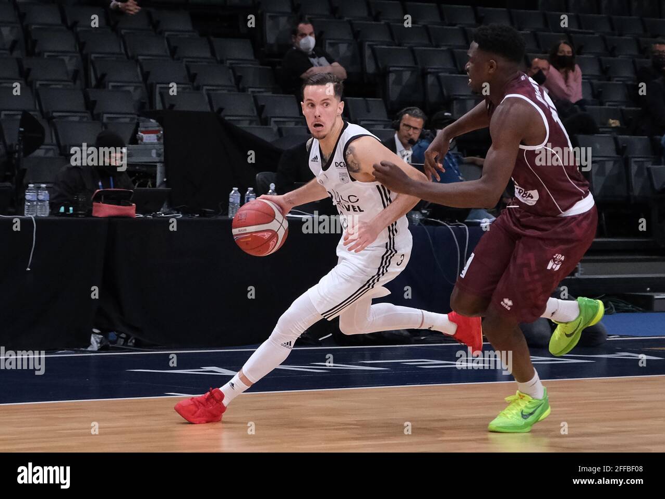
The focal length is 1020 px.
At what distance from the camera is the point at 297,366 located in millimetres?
6999

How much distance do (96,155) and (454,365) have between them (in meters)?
3.21

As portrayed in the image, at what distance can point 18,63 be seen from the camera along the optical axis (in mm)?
10391

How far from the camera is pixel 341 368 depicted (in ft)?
22.6

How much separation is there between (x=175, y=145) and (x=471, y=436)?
537 centimetres

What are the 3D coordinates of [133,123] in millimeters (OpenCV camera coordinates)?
(-1826, -1153, 9402)

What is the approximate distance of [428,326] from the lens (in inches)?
217

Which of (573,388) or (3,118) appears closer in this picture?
(573,388)

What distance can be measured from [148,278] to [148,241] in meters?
0.28

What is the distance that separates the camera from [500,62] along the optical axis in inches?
168

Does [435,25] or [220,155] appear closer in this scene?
[220,155]

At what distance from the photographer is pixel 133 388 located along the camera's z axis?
5868 millimetres

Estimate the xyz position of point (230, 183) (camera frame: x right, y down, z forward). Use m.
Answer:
(-0.94, -0.60, 9.37)

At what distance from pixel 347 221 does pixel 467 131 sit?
27.6 inches

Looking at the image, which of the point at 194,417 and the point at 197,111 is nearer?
the point at 194,417

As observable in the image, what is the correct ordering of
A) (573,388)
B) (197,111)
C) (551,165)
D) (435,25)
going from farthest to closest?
(435,25) → (197,111) → (573,388) → (551,165)

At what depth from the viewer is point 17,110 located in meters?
9.88

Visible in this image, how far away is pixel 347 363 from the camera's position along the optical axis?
283 inches

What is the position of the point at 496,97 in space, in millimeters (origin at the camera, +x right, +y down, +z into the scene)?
(695, -645, 4345)

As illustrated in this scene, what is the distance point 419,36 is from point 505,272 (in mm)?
9292

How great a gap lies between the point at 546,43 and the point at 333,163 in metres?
9.83

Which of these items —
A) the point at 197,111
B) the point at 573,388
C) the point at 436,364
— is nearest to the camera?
the point at 573,388

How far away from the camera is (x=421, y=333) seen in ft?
28.7
